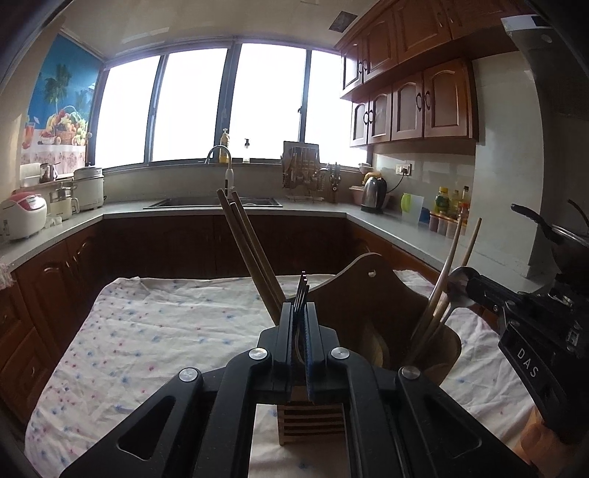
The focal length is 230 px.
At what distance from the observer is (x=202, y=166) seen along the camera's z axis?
4.910 ft

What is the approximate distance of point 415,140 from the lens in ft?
3.251

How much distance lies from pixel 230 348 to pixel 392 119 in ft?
4.665

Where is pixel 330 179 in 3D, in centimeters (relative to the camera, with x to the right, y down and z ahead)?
(22.4, -51.3, 154.1)

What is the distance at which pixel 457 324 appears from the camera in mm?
361

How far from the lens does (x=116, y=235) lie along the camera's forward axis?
3.150 ft

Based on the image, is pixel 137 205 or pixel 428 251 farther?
pixel 137 205

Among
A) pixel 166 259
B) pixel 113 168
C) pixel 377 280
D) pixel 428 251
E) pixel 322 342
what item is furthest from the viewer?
pixel 113 168

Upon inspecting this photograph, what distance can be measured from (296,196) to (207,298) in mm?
1260

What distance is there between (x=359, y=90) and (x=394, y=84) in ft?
1.113

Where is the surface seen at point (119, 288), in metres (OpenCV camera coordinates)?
(-0.386, 0.079, 0.372)

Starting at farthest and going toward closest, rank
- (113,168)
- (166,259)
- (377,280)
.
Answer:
(113,168)
(166,259)
(377,280)

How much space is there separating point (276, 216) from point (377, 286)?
1016 millimetres

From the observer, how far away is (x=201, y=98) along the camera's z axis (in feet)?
4.671

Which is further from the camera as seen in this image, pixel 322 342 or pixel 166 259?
pixel 166 259

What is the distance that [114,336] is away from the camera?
25.7 centimetres

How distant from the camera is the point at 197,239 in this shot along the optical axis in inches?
43.23

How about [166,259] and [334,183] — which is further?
[334,183]

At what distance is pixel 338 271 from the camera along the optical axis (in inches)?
53.36

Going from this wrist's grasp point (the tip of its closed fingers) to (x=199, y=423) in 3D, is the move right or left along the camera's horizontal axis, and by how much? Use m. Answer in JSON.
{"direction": "left", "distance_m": 0.030}

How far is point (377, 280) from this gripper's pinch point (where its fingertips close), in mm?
83

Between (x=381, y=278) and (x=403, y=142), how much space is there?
130.9 cm

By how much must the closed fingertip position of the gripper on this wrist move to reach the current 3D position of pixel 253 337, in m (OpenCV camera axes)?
(-0.068, 0.095, 0.192)

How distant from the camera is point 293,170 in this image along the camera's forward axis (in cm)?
145.3

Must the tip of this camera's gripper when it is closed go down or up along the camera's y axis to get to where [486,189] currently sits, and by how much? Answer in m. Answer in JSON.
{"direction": "up", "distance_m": 0.284}

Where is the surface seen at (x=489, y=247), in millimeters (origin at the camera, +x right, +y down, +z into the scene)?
(740, -19, 649)

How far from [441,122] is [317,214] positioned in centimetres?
81.7
